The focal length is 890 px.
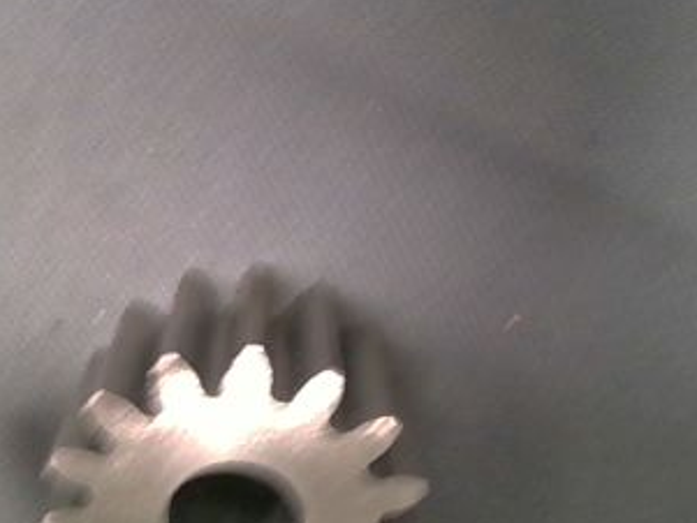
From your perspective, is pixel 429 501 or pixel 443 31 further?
pixel 429 501

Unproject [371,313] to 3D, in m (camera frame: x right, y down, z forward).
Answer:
(0.003, 0.007, 0.117)

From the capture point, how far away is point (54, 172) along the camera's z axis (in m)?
0.11

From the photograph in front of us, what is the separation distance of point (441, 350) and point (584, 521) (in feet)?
0.12

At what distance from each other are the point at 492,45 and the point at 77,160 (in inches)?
2.03

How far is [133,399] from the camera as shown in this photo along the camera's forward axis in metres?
0.09

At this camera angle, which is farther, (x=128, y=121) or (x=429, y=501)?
(x=429, y=501)

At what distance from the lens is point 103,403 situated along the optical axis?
91 mm

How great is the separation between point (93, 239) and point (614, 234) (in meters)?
0.07

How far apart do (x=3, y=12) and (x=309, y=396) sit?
56 millimetres

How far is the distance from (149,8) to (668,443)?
0.297ft

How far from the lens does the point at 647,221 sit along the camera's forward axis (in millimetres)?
115

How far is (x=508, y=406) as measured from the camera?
123mm

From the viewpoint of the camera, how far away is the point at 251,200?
0.362 feet

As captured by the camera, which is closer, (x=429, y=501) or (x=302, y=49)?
(x=302, y=49)

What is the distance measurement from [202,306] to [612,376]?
2.21 inches

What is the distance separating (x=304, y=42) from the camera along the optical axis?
0.10 metres

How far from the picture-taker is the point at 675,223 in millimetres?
115

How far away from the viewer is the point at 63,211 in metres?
0.11

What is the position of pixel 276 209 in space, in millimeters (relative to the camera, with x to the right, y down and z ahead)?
(-9, -6, 111)

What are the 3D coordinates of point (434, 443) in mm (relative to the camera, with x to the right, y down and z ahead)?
(12, 25, 124)
